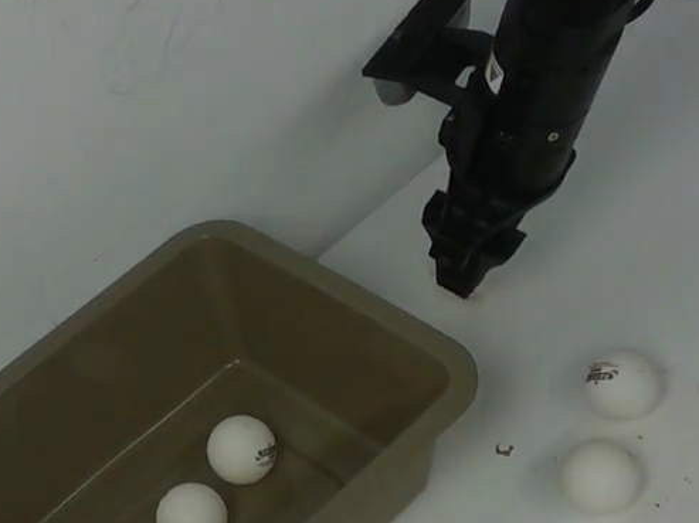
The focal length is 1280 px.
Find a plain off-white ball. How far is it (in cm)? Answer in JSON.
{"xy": [599, 476], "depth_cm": 65.5}
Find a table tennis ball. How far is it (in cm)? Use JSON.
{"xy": [189, 512], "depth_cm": 69.9}
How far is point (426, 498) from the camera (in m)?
0.713
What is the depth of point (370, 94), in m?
0.828
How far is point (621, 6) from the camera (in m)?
0.568
